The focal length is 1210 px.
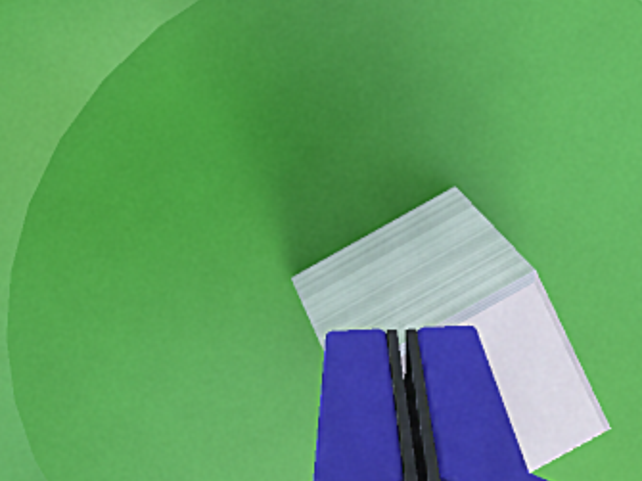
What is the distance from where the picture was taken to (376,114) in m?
0.166

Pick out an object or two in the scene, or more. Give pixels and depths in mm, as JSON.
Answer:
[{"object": "plate", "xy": [265, 68], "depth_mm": 161}, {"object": "block", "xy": [462, 286], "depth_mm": 147}]

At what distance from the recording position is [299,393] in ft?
0.589

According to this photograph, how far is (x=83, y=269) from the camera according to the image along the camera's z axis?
16.6cm

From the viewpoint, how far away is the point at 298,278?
17.0 centimetres

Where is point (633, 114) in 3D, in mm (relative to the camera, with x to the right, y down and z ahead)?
(45, -18, 174)

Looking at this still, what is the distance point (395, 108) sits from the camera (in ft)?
0.547

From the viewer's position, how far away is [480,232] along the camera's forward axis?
0.156m

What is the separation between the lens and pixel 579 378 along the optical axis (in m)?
0.147

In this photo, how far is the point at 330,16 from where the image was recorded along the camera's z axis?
6.32 inches
